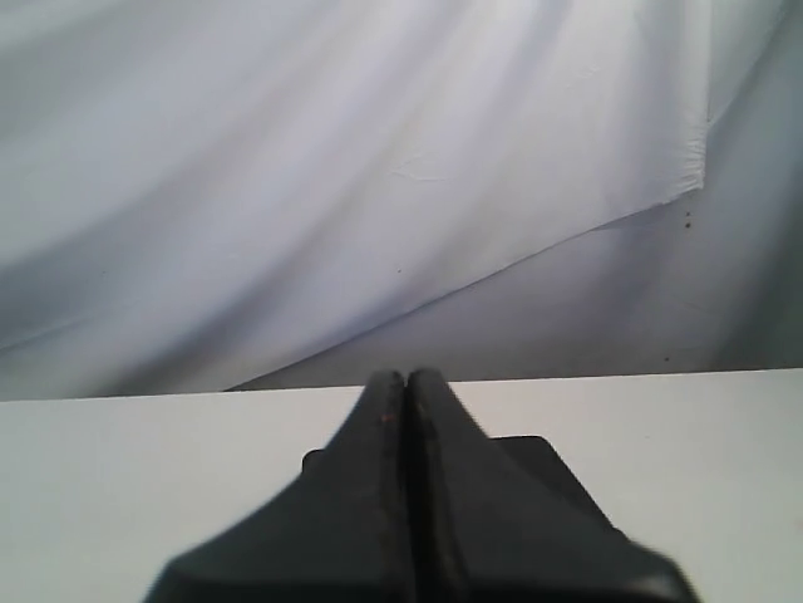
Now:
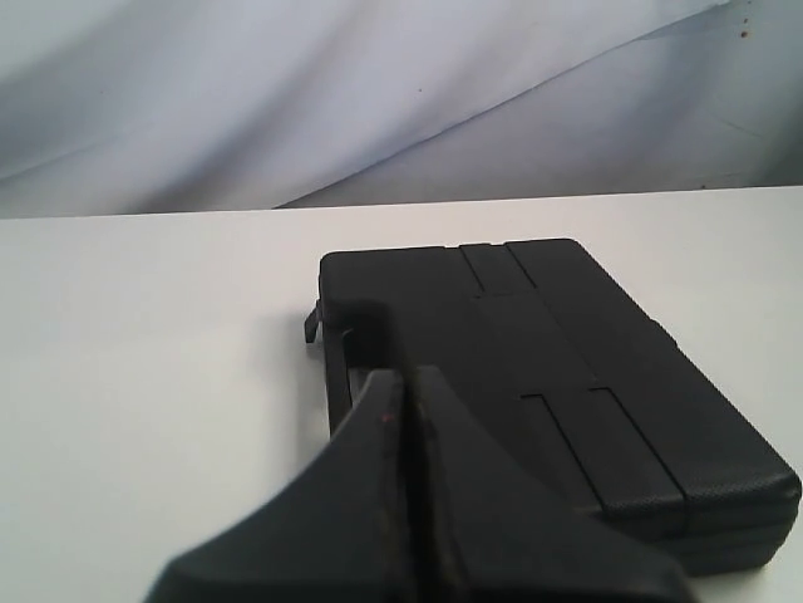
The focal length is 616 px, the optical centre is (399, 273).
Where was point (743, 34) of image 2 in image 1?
[687, 226]
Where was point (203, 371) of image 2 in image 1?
hidden
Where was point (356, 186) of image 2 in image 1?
[339, 357]
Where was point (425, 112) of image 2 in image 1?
[405, 290]
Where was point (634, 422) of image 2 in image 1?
out of view
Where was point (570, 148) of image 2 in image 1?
[539, 323]
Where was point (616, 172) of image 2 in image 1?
[584, 345]
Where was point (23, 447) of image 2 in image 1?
out of view
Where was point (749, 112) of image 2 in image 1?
[701, 292]
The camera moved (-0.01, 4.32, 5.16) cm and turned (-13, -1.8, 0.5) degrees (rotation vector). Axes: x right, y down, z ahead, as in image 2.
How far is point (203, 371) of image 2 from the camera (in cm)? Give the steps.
In image 1: hidden, so can't triangulate
Depth by eye ≈ 44.4 cm
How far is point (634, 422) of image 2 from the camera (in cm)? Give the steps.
In image 1: out of view, so can't triangulate
Depth by eye ≈ 31.5 cm
